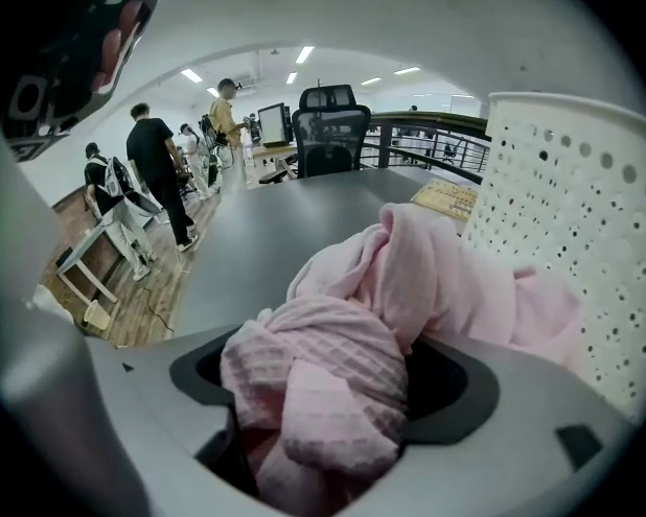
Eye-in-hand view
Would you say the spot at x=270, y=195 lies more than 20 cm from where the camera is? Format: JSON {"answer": true}
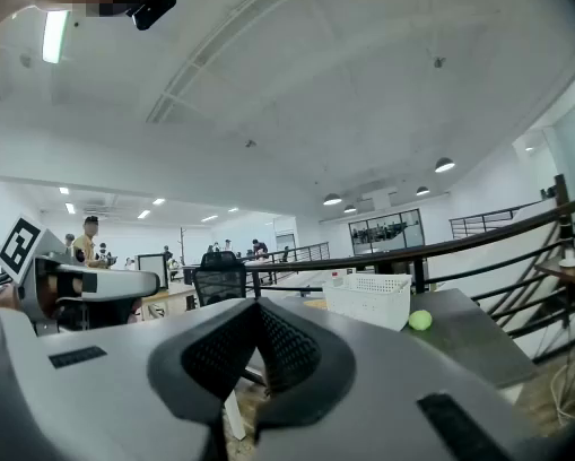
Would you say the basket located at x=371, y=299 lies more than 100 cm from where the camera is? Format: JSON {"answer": false}
